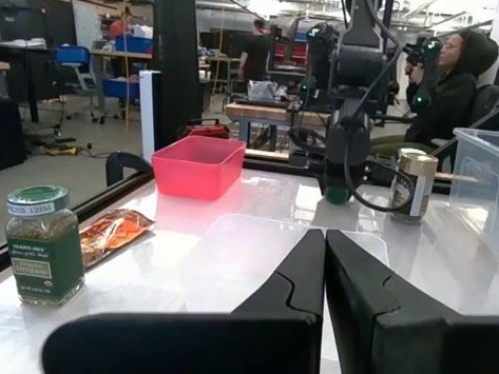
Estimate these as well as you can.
<question>If I poke the green lid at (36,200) on its left side, will it slide toward the centre of the photo?</question>
<answer>Yes.</answer>
<question>Looking at a transparency of this image from its reverse side, is the green lid to the left or right?</question>
<answer>Right.</answer>
